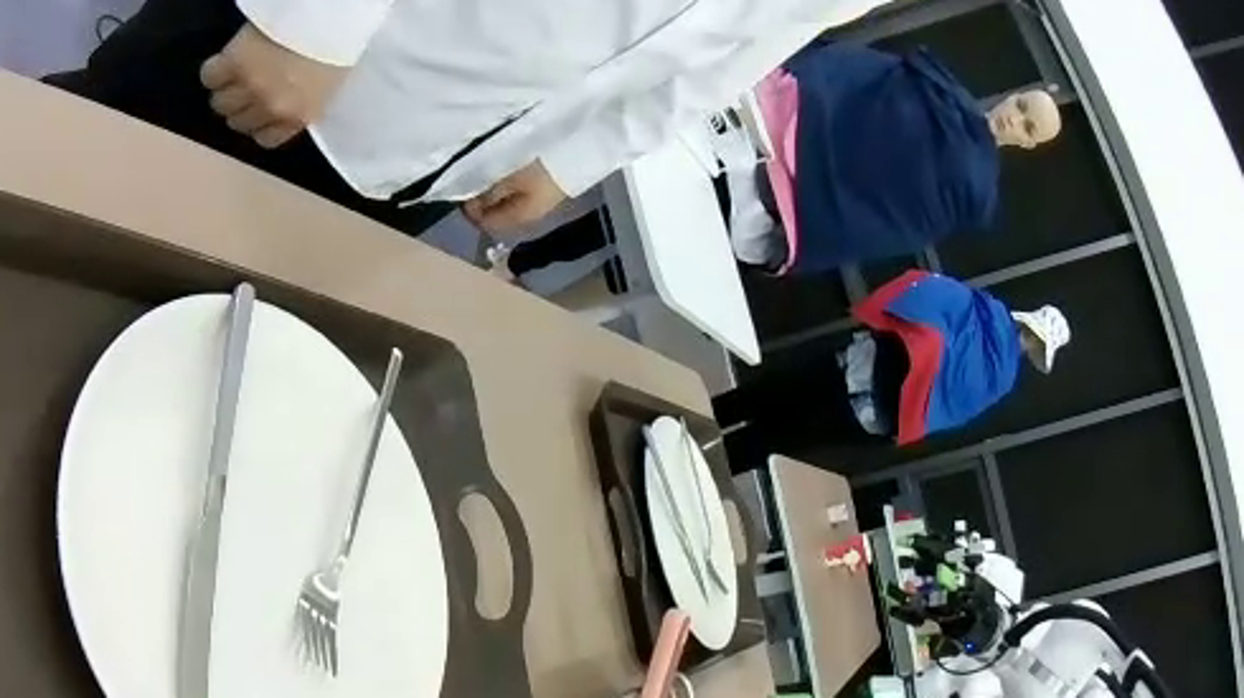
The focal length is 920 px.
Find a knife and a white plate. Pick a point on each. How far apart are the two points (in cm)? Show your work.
Knife: at (206, 531), depth ≈ 39.3 cm
White plate: at (699, 498), depth ≈ 107.7 cm
Gap across the image ≈ 37.3 cm
Depth gap = 107.7 − 39.3 = 68.4 cm
Straight-line distance = √(gap across the image² + depth gap²) = √(37.3² + 68.4²) = 77.9 cm
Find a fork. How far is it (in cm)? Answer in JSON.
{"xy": [321, 592], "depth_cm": 45.2}
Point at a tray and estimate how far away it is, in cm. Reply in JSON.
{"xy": [26, 288], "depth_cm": 35.8}
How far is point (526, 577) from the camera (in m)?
0.607
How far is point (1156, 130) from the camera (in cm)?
335.6
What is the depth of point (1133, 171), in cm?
344.7
